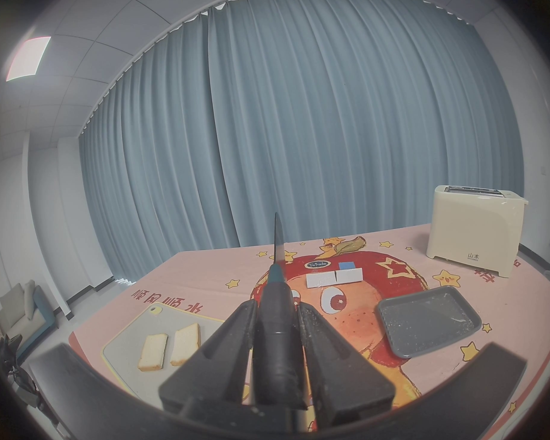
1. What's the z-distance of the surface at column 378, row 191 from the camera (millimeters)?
867 millimeters or so.
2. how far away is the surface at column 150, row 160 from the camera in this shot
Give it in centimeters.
The surface at column 150, row 160 sits about 116.0 centimeters away.
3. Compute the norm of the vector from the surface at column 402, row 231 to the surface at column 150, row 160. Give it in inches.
Estimated: 72.2 inches.
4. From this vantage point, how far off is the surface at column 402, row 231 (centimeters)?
It's about 43.0 centimeters away.
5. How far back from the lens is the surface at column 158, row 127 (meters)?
That's 1.044 meters.
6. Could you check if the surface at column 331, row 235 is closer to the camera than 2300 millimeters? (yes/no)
Yes.
